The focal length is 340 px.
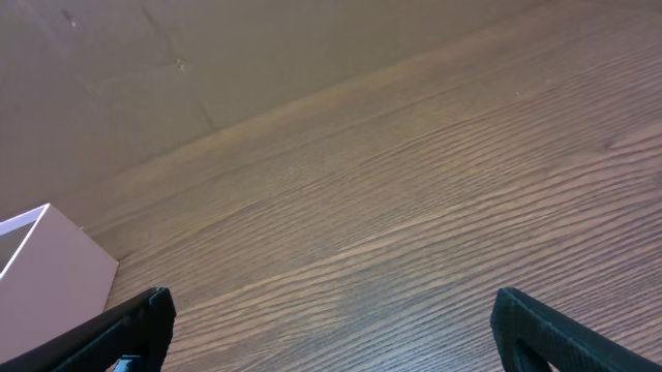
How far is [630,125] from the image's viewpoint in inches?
12.60

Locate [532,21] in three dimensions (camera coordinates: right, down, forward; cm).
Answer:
(34.9, -27.9, 56.7)

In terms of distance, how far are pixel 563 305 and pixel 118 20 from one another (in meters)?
0.62

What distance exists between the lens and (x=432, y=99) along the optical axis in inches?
18.44

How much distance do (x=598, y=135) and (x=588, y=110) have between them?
4.8 centimetres

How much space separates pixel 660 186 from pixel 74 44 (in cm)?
70.4

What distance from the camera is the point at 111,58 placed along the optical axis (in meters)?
0.51

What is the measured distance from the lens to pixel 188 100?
0.57 metres

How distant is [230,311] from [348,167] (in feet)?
0.67

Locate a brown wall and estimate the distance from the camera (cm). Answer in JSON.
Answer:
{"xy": [207, 41], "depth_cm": 52.7}

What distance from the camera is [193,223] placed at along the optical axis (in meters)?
0.42

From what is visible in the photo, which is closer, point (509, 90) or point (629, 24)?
point (509, 90)

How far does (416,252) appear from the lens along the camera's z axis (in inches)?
11.27

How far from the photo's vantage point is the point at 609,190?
0.27m

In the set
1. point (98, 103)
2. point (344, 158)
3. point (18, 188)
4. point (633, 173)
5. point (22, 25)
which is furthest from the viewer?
point (18, 188)

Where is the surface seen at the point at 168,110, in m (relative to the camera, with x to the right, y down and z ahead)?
(-0.274, -0.128, 0.572)

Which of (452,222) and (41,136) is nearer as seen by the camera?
(452,222)

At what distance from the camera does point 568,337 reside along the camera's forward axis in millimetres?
66
